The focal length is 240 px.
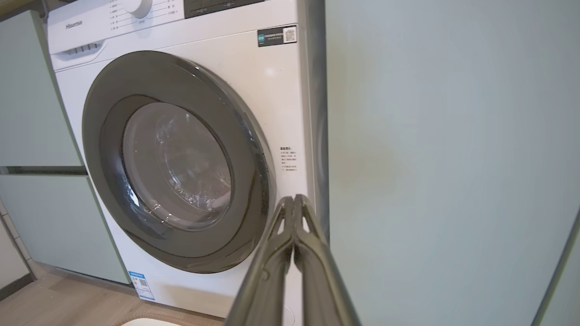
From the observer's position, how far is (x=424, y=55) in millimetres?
342

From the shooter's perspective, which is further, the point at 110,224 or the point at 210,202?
the point at 110,224

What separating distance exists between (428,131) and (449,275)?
29.3 centimetres

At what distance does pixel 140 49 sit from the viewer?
0.45 meters

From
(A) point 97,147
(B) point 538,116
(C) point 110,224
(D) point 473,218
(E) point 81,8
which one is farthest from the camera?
(C) point 110,224

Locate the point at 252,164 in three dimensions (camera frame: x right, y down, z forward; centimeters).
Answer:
(-7.0, 0.3, 43.4)

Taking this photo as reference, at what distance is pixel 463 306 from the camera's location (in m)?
0.46

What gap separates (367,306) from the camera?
1.693 ft

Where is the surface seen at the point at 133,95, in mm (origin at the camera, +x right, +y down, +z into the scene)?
(-324, -140, 480)

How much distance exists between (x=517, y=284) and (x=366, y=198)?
330mm

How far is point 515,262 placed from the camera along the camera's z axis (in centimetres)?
40.4

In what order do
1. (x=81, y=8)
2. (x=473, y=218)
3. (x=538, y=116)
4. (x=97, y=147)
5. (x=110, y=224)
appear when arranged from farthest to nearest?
(x=110, y=224) > (x=97, y=147) > (x=81, y=8) > (x=473, y=218) > (x=538, y=116)

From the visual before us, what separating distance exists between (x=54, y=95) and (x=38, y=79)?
6.4 cm

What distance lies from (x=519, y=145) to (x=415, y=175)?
0.16 m

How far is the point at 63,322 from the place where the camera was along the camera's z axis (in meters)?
0.73

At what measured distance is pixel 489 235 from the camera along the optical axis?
40.0cm

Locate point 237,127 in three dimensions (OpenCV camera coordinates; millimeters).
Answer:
(-94, -63, 421)

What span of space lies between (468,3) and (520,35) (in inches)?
3.34

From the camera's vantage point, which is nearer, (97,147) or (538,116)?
(538,116)

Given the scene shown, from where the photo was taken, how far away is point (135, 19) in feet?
1.44

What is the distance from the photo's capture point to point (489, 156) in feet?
1.19

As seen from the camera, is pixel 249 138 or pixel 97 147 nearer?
pixel 249 138
